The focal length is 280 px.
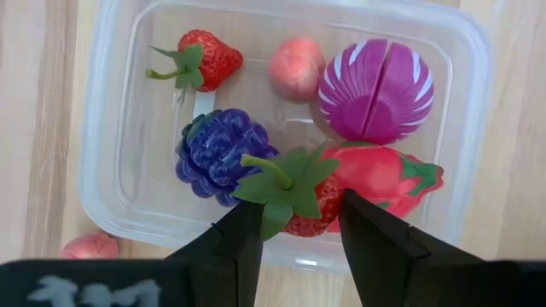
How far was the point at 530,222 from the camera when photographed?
0.172 m

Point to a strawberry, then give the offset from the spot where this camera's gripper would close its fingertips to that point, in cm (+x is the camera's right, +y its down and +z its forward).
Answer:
(200, 58), offset (-4.8, -6.8, 3.1)

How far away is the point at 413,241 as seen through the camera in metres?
0.065

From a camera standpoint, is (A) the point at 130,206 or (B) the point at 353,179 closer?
(B) the point at 353,179

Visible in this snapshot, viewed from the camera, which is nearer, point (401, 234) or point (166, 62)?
point (401, 234)

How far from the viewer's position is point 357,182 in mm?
123

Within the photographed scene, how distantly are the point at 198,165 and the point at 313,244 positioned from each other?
0.303 feet

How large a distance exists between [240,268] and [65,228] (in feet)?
0.577

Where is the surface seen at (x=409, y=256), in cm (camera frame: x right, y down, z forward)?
(2.9, 2.2, 5.9)

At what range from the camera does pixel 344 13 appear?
0.168m

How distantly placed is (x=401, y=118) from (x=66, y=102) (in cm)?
19.8

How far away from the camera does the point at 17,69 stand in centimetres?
17.5

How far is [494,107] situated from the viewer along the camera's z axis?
16.9 centimetres

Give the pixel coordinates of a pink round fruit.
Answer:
[295,69]

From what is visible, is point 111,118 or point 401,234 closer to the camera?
point 401,234

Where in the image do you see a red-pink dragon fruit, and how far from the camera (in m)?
(384,174), 0.123 m

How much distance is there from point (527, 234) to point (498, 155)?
5.4 cm

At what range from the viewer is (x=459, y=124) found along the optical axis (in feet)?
0.558

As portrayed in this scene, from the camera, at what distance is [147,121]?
0.174 m

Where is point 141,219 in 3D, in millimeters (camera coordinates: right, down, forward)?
(-87, 42, 178)
